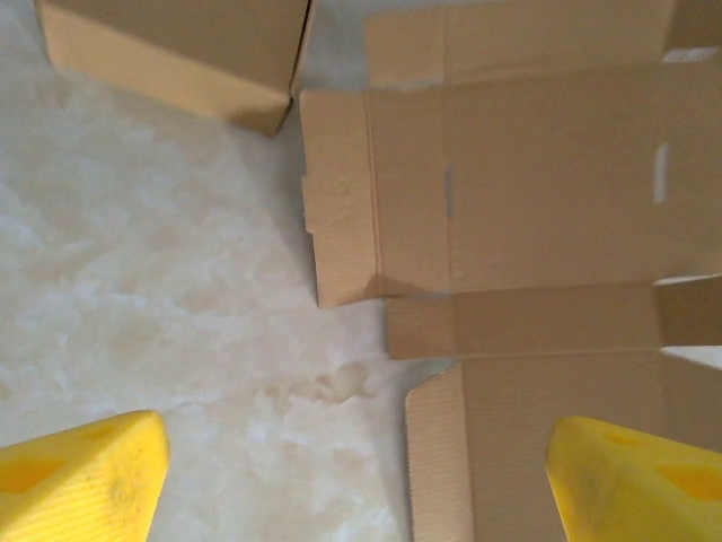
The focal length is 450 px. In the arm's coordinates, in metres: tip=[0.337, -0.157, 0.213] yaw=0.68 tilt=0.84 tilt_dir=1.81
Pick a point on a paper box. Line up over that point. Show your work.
Paper box: pixel (509, 192)
Where the gripper would land: (211, 412)
Error right in the image ≈ 0.179 m
Error up in the image ≈ 0.153 m
Image right, in the arm's axes = (cos(yaw), sin(yaw)) = (cos(0.68), sin(0.68)) = (0.778, 0.629)
Image up, in the arm's axes = (-sin(yaw), cos(yaw)) = (-0.629, 0.778)
Move = error right × image right + error up × image up = 0.179 × (0.778, 0.629) + 0.153 × (-0.629, 0.778) = (0.043, 0.232) m
New position = tip + move = (0.337, -0.157) + (0.043, 0.232) = (0.380, 0.075) m
Length of the move = √(0.043² + 0.232²) = 0.236 m
Lined up to begin with (within 0.02 m)? 0.236 ≥ 0.02, so no
